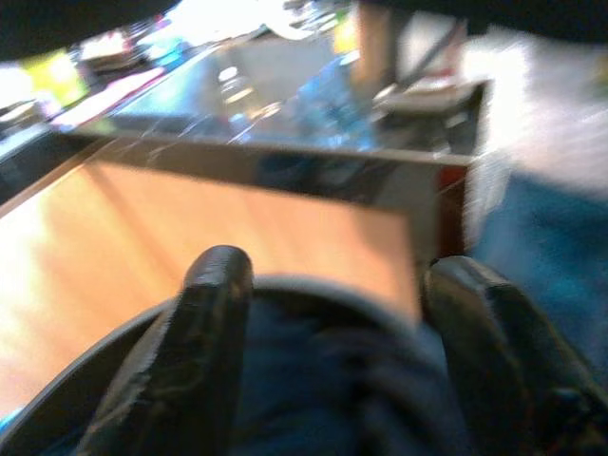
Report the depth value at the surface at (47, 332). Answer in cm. 111.0 centimetres
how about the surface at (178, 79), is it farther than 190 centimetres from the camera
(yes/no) no
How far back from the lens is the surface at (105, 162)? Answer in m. 1.034 metres
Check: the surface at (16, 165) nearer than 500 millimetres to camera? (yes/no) no
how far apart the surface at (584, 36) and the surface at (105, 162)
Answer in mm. 1123 millimetres
